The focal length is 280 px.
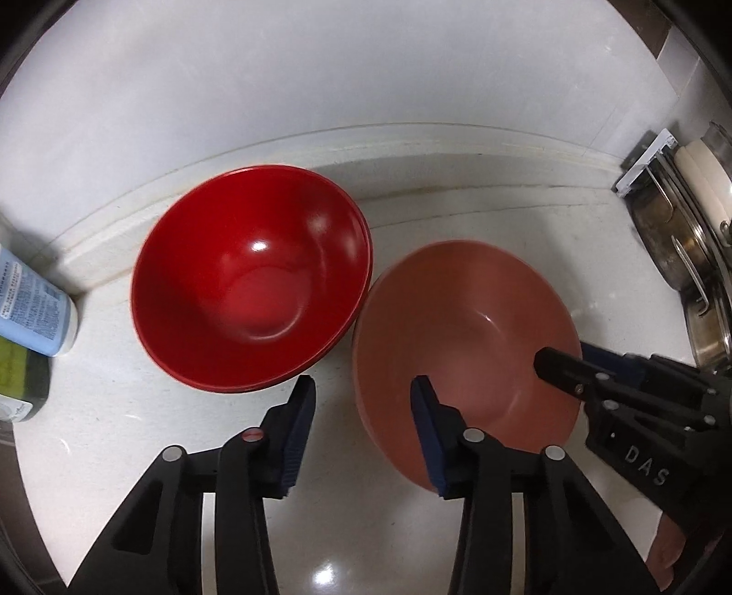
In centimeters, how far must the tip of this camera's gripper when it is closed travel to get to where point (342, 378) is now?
3.3

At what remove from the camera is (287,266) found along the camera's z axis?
0.17m

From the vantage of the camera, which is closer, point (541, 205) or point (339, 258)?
point (339, 258)

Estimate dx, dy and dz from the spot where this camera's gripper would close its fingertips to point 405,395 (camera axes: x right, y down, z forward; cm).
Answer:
(2.2, 0.9, 1.0)

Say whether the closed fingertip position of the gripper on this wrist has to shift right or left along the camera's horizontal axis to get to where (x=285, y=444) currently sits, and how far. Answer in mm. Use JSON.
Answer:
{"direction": "left", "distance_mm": 23}

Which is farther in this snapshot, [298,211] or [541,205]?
[541,205]

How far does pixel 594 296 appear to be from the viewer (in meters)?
0.20

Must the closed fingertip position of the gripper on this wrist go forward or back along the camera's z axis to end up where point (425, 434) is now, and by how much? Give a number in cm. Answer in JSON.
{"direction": "back", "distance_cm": 4.1}

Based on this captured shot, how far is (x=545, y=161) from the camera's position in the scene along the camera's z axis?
0.704 ft

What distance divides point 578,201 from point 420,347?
0.30 meters

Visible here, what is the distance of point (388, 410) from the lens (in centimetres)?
12.4

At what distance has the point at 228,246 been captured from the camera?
0.500ft

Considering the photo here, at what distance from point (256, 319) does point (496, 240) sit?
0.19 m

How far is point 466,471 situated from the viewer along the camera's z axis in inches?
2.63

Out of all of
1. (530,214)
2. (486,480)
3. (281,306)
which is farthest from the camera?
(530,214)

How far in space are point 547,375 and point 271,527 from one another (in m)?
0.18

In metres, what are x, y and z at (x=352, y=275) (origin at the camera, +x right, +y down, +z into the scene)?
(-0.004, -0.016, 0.126)

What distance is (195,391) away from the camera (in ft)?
0.49

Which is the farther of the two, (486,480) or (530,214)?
(530,214)

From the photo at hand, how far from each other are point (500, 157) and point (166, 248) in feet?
0.86

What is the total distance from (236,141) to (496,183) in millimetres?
230

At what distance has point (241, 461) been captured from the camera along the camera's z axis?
63mm

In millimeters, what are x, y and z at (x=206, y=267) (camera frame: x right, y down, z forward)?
(-93, -26, 148)

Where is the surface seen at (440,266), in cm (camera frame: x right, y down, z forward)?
(4.1, -2.4, 14.2)

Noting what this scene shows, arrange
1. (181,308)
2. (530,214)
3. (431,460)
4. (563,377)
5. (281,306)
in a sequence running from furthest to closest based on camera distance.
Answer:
(530,214) > (281,306) > (181,308) > (563,377) > (431,460)

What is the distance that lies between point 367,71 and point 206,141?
10.4cm

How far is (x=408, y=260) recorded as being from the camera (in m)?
0.13
